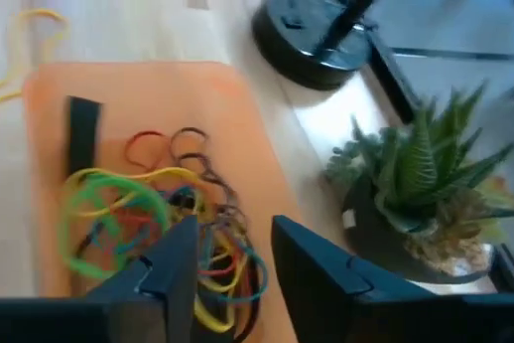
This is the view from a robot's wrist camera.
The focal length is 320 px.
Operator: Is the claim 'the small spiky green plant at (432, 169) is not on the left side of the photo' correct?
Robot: Yes.
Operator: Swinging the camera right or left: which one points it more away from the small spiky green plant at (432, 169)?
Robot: Left.
